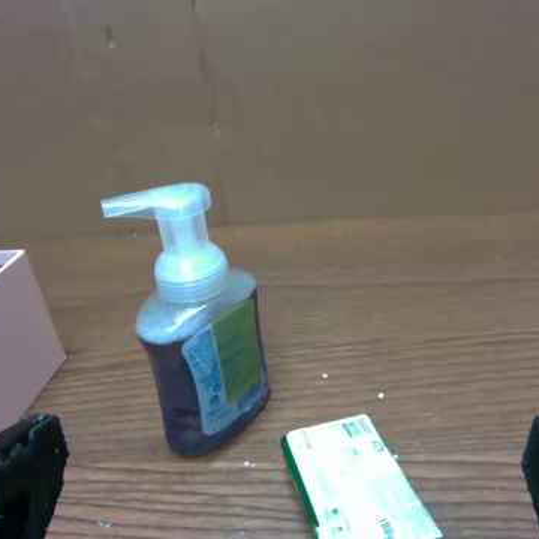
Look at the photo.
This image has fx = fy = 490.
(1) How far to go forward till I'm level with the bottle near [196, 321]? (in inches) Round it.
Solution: That'd be 6 in.
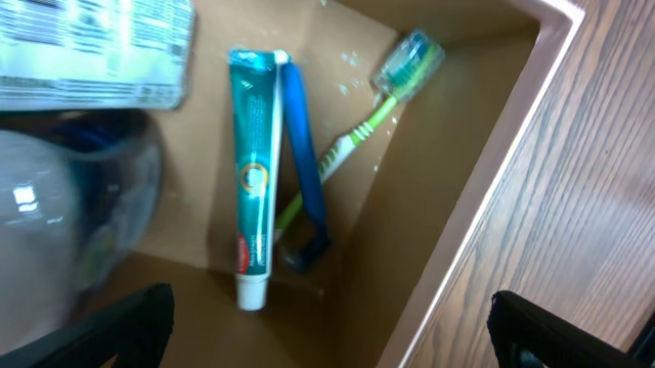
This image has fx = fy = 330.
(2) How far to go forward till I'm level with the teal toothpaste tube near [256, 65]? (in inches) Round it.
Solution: That'd be 5 in.
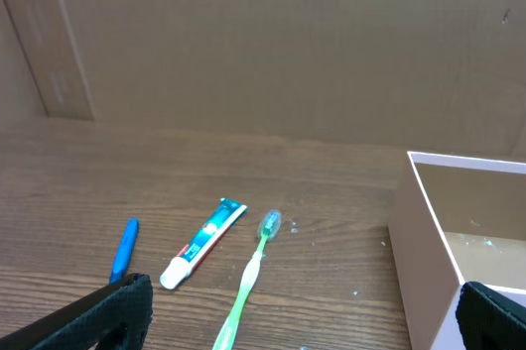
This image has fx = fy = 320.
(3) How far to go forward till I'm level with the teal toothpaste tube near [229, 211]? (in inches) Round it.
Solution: That'd be 10 in.
